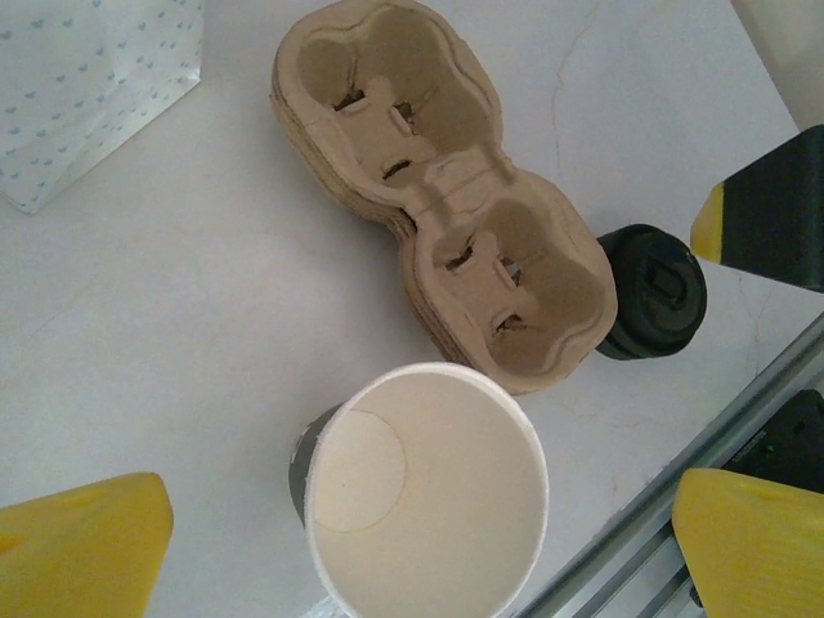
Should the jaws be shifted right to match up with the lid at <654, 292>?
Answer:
Yes
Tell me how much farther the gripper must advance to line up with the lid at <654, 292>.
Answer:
It's 221 millimeters.
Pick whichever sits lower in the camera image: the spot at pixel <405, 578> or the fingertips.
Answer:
The spot at pixel <405, 578> is lower in the camera image.
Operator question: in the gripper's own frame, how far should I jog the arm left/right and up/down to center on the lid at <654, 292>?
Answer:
It's 149 millimeters right and 56 millimeters down in the gripper's frame.
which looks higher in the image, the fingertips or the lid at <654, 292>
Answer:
In the image, the lid at <654, 292> appears higher than the fingertips.
